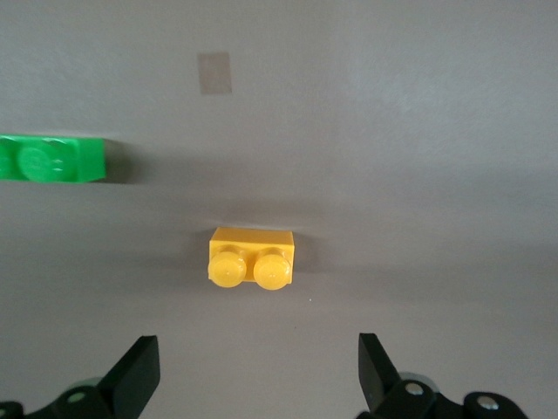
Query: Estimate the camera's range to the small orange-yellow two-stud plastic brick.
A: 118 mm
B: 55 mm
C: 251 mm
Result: C: 251 mm
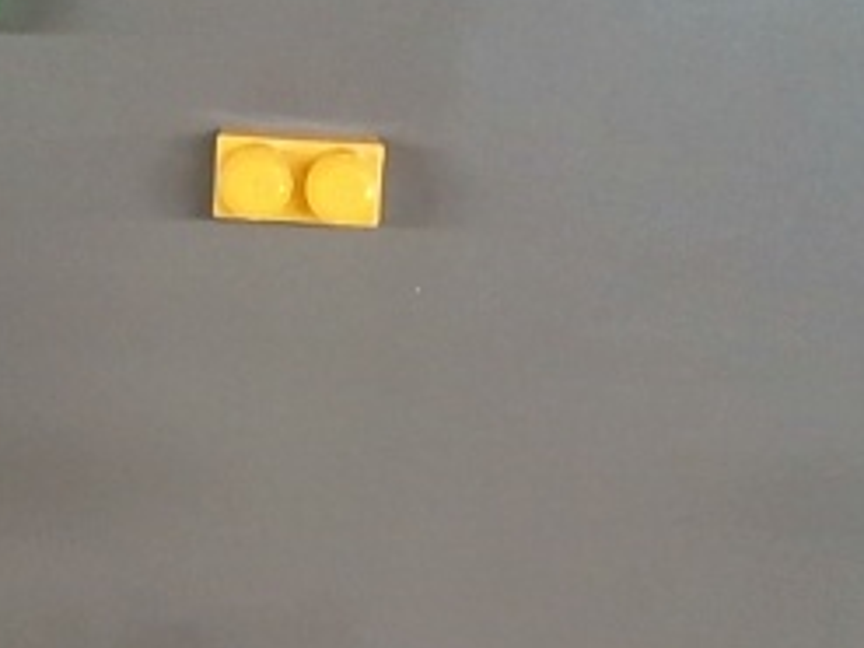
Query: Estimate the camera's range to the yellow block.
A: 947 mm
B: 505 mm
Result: B: 505 mm
